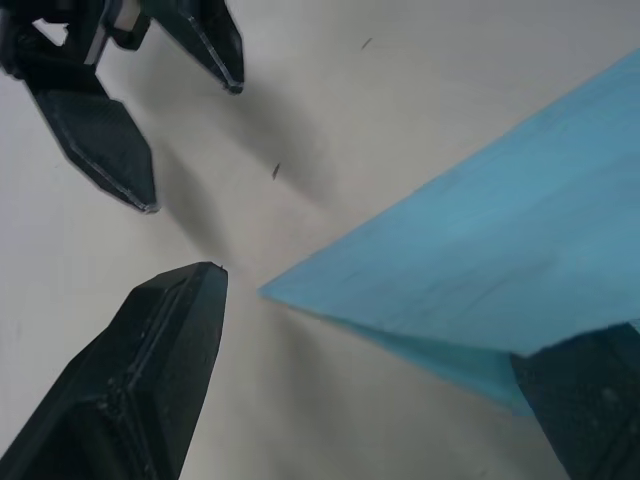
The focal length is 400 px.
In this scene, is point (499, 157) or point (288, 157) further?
point (288, 157)

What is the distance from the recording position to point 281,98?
0.18m

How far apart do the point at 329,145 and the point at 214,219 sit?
6.0 cm

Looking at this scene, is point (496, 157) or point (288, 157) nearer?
point (496, 157)

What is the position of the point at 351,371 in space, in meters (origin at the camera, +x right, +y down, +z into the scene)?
(0.009, 0.038, 0.114)

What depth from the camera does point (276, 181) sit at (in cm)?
16.3

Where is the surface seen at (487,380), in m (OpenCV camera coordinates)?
(0.036, 0.031, 0.085)

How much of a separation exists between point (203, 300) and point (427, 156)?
0.09m

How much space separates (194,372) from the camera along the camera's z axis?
75 millimetres

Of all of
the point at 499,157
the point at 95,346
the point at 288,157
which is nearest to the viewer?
the point at 95,346

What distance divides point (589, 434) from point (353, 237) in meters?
0.08

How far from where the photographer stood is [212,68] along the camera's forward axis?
122mm

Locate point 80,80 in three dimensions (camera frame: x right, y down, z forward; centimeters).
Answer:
(-8.9, -5.9, 14.4)

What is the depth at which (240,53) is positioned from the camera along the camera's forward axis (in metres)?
0.12

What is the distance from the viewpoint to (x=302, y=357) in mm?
125

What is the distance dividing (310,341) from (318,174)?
0.06m

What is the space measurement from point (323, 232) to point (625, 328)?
0.09m

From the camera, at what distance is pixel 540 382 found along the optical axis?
7.6 centimetres

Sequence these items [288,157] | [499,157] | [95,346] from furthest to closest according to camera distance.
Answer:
[288,157] → [499,157] → [95,346]

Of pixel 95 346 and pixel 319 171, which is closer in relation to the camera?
pixel 95 346

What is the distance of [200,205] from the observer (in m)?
0.18

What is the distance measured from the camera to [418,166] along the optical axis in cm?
13.4
